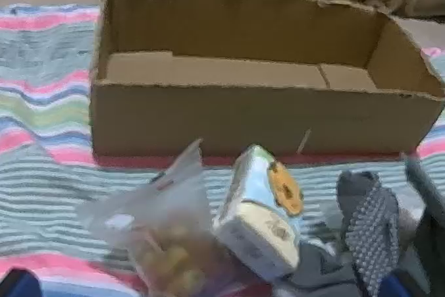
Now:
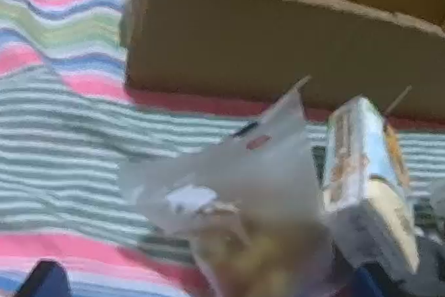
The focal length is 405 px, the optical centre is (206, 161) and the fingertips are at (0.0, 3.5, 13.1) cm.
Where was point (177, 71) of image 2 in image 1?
[126, 141]
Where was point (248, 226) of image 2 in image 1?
[160, 239]
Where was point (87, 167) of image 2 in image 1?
[67, 211]
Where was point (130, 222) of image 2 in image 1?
[96, 246]
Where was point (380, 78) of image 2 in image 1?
[281, 127]
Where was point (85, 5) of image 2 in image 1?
[64, 93]
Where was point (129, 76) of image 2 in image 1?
[94, 146]
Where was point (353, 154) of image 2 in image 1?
[238, 187]
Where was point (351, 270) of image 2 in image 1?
[248, 269]
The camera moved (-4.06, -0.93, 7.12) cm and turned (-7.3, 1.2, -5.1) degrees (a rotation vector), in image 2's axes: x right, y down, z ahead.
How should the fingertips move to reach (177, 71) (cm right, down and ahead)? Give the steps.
Match in image 1: (126, 141)
Lens distortion: small
Without the rotation = (126, 141) rotated by (7.3, -1.2, 5.1) degrees = (120, 81)
Shift in x = 120 - 177 = -57 px
Pixels from centre = 120 - 206 = -86 px
Depth = (focal length * move right - pixels from centre * move ahead) / shift = (405 * (-4.06) - (-86) * 7.12) / (-57) = (-1644.3 - (-612.32)) / (-57) = -1031.98 / (-57) = 18.1 cm
Right of the camera = (x - centre x) * depth / focal length = (177 - 206) * 18.1 / 405 = -1.3 cm
Down from the camera = (y - centre y) * depth / focal length = (71 - 161) * 18.1 / 405 = -4.0 cm
Offset = (right, down, depth) - fingertips = (-1.3, -4.0, 18.1) - (0.0, 3.5, 13.1) = (-1.3, -7.5, 5.0) cm
If I closed now, would that point be between the fingertips? no
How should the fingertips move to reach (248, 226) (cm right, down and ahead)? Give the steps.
Match in image 1: (160, 239)
Lens distortion: small
Without the rotation = (160, 239) rotated by (7.3, -1.2, 5.1) degrees = (148, 182)
Shift in x = 148 - 248 = -100 px
Pixels from centre = 148 - 206 = -58 px
Depth = (focal length * move right - pixels from centre * move ahead) / shift = (405 * (-4.06) - (-58) * 7.12) / (-100) = (-1644.3 - (-412.96)) / (-100) = -1231.34 / (-100) = 12.3 cm
Right of the camera = (x - centre x) * depth / focal length = (248 - 206) * 12.3 / 405 = 1.3 cm
Down from the camera = (y - centre y) * depth / focal length = (226 - 161) * 12.3 / 405 = 2.0 cm
Offset = (right, down, depth) - fingertips = (1.3, 2.0, 12.3) - (0.0, 3.5, 13.1) = (1.3, -1.5, -0.8) cm
If I closed now, would that point be between the fingertips? maybe
